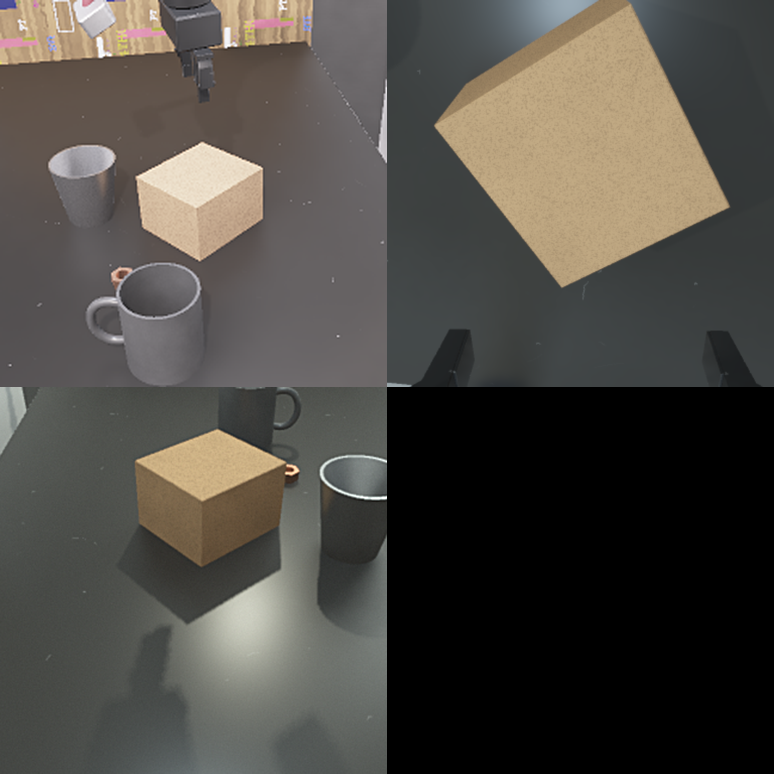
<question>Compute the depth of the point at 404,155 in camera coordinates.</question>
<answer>Approx. 318 millimeters</answer>
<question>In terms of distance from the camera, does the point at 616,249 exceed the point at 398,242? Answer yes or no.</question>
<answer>No</answer>
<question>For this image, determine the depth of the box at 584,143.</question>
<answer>Approx. 229 millimeters</answer>
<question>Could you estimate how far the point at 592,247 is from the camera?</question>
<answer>Approx. 260 millimeters</answer>
